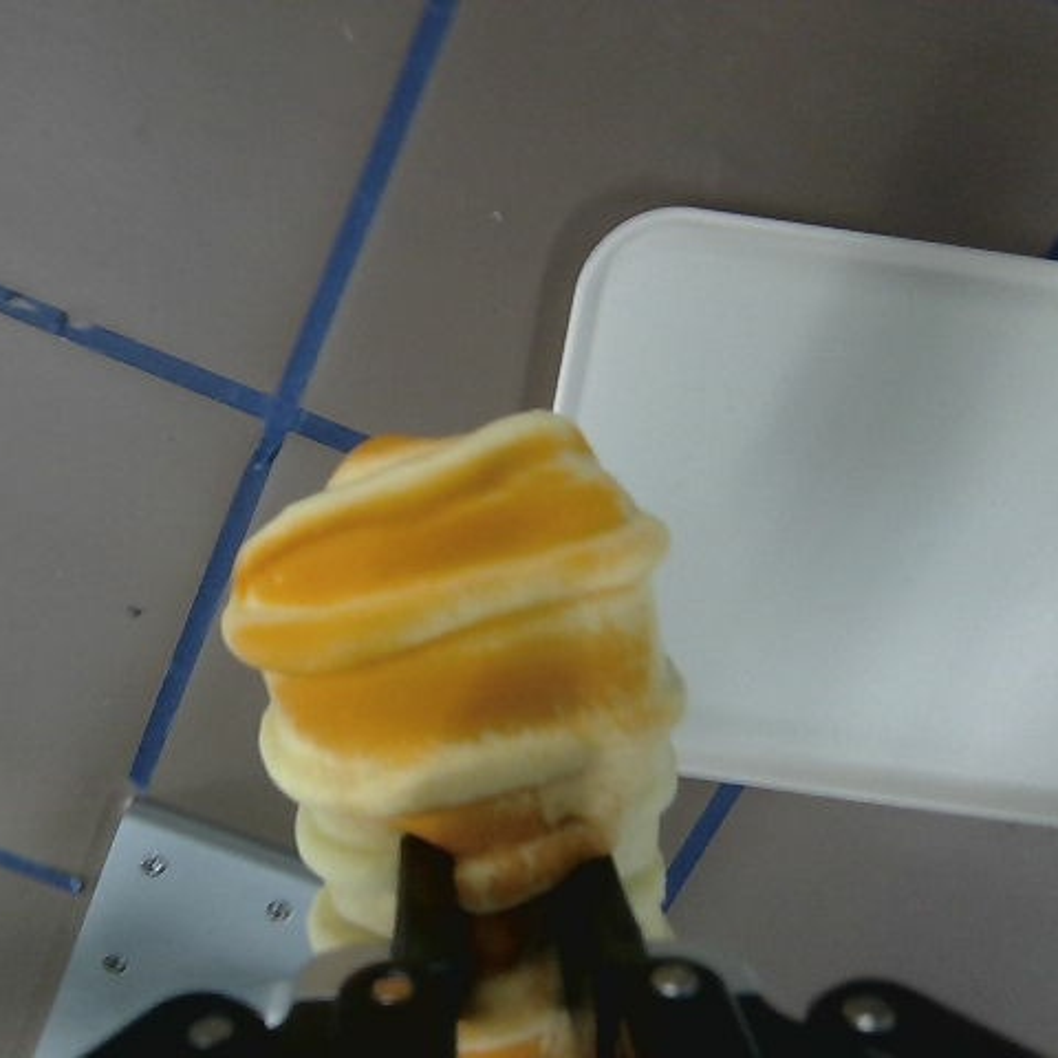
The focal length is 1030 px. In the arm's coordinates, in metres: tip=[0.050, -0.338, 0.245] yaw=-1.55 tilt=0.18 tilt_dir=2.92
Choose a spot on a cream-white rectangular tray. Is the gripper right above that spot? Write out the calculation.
Cream-white rectangular tray: pixel (871, 428)
Where the gripper would land: (503, 898)
Error right in the picture ≈ 0.145 m
Error up in the picture ≈ 0.025 m
Picture right, in the arm's axes = (cos(yaw), sin(yaw)) = (cos(-1.55), sin(-1.55)) = (0.021, -1.000)
Picture up, in the arm's axes = (-sin(yaw), cos(yaw)) = (1.000, 0.021)
Move = error right × picture right + error up × picture up = 0.145 × (0.021, -1.000) + 0.025 × (1.000, 0.021) = (0.028, -0.144) m
Goal = tip + move = (0.050, -0.338) + (0.028, -0.144) = (0.078, -0.482) m
Distance to move = √(0.028² + (-0.144)²) = 0.147 m
Lined up (within 0.02 m)? 0.147 ≥ 0.02, so no
